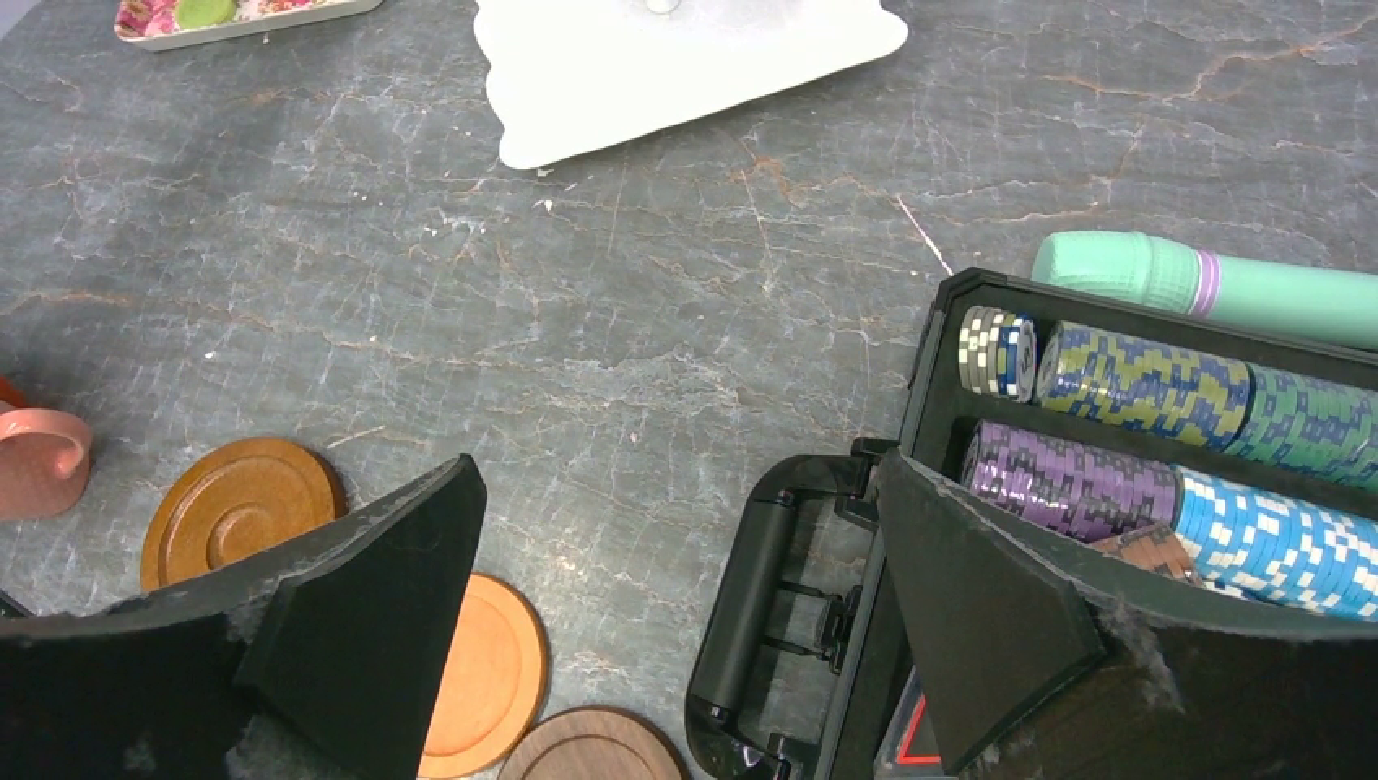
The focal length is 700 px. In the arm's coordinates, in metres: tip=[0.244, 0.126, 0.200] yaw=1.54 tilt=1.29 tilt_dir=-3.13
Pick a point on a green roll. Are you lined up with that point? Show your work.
Green roll: pixel (1284, 299)
Spot straight below the gripper: (738, 580)
Error right in the image ≈ 0.243 m
Error up in the image ≈ 0.113 m
Image right, in the arm's axes = (cos(yaw), sin(yaw)) = (cos(1.54), sin(1.54)) = (0.031, 1.000)
Image up, in the arm's axes = (-sin(yaw), cos(yaw)) = (-1.000, 0.031)
Move = error right · image right + error up · image up = 0.243 · (0.031, 1.000) + 0.113 · (-1.000, 0.031) = (-0.105, 0.247) m
Goal = tip + move = (0.244, 0.126) + (-0.105, 0.247) = (0.139, 0.373) m
Length of the move = √((-0.105)² + 0.247²) = 0.268 m
Lined up (within 0.02 m)? 0.268 ≥ 0.02, so no
